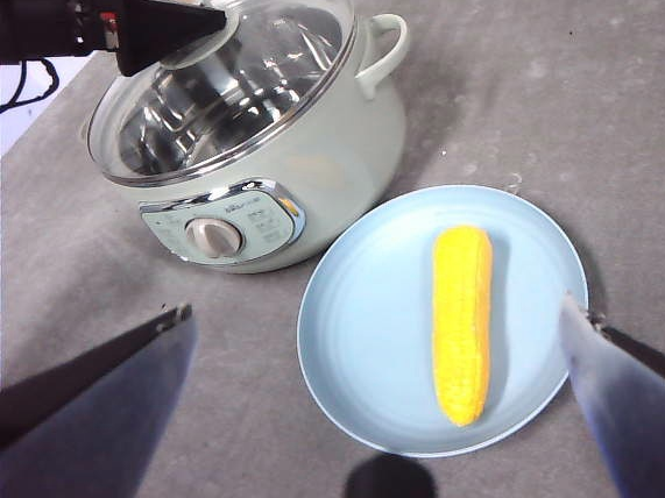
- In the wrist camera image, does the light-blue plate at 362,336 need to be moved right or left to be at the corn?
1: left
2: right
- 2: right
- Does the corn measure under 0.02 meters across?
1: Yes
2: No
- 2: No
